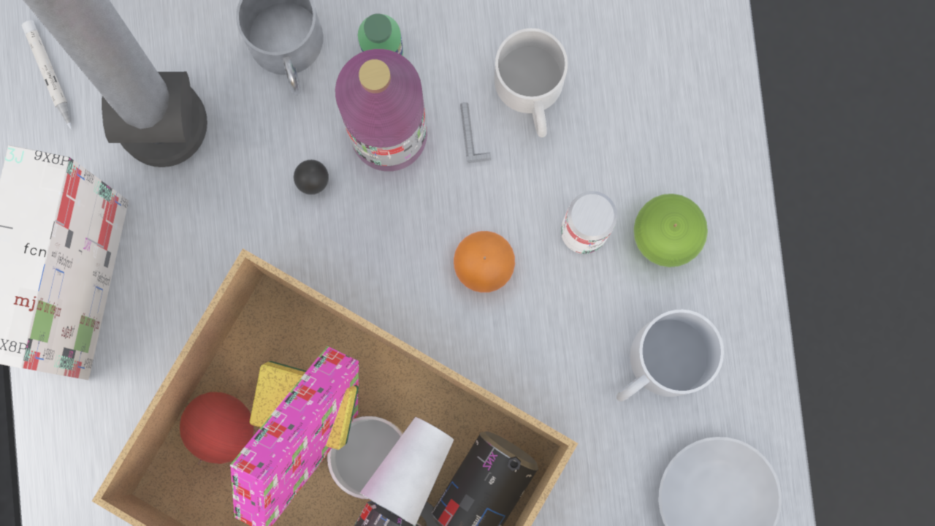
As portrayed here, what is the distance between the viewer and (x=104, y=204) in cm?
184.3

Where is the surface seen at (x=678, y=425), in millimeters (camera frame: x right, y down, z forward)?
(237, 182, 1931)

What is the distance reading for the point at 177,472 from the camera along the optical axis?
192.2cm

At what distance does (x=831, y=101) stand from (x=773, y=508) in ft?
3.622

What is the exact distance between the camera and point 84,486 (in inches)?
75.71

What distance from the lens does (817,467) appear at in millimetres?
2761

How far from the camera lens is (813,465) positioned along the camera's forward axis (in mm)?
2761

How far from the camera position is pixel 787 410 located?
193.3 centimetres

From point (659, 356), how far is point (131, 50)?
27.06 inches

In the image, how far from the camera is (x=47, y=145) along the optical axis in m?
1.965

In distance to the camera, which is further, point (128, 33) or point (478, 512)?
point (478, 512)

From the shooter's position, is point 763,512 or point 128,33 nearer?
point 128,33

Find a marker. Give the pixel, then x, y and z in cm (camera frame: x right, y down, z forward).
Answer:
(46, 69), at (-48.0, -22.0, 196.0)

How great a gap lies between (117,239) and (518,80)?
1.605ft

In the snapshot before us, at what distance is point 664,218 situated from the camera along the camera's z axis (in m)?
1.882

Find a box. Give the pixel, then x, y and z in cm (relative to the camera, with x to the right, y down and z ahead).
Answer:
(291, 440), at (-17.5, 17.7, 171.4)

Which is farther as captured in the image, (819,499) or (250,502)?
(819,499)

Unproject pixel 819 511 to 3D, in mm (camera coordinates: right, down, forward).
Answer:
(563, 397, 2753)

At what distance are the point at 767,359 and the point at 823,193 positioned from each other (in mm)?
930
